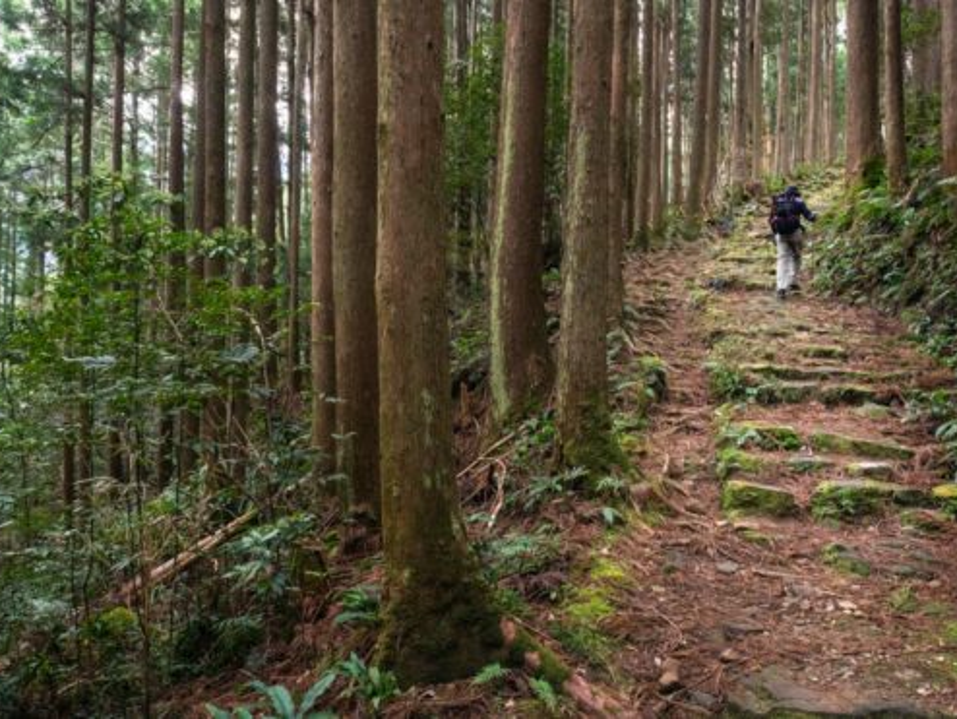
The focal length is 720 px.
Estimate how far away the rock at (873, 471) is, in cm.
544.3
